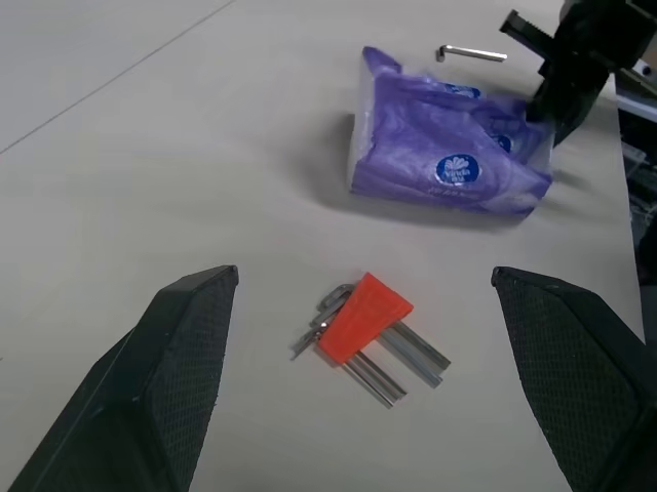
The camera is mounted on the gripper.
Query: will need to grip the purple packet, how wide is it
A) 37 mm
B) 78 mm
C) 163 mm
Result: B)
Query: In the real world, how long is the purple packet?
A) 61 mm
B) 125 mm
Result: B)
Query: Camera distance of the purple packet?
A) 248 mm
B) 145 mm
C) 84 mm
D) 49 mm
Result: A)
